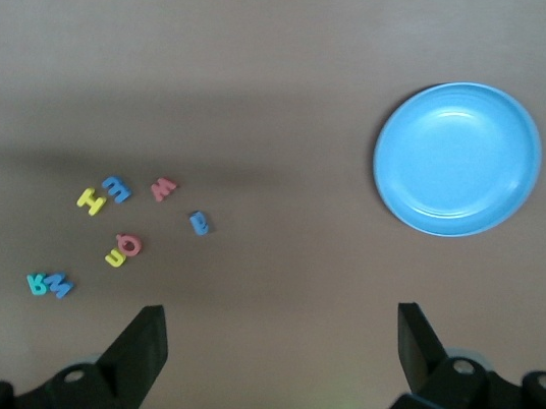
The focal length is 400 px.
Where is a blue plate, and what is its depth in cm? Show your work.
Pixel: (459, 150)
Endpoints: (374, 159), (540, 159)
Size in pixels = 540 - 374 = 166 px
Real size: about 20.2 cm
Distance = focal length * real size / size in pixels = 400 * 20.2 / 166 = 48.7 cm
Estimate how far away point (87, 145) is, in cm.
54.3
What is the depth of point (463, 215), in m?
0.52
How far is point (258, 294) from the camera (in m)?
0.58
